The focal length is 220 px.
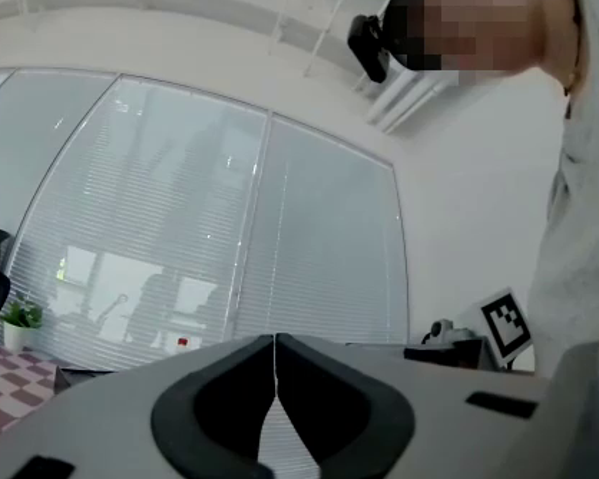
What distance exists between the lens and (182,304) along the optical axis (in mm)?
824

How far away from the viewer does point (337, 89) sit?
1799 millimetres

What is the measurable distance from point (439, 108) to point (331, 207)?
152.3 cm

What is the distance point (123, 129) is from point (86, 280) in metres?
0.850

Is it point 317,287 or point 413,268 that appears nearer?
point 317,287

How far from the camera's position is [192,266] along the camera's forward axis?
89.0cm

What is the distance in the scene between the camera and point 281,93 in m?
1.473

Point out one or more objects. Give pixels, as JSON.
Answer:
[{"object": "dark box", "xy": [82, 375]}, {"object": "potted plant", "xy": [23, 320]}]

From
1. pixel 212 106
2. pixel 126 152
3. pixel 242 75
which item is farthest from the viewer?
pixel 242 75

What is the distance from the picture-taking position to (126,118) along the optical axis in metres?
0.930

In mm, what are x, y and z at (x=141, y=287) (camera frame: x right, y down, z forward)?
(-668, 210, 767)

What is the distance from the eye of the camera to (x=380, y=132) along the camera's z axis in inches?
72.27

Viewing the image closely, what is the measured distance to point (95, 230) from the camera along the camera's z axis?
73.1cm

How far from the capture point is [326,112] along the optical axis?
63.10 inches

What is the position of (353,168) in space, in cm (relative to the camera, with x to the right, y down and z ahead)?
(39.7, -51.6, 152.5)

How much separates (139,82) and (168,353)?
5.462 feet

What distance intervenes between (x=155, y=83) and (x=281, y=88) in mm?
944

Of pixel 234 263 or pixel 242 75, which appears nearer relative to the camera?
pixel 234 263
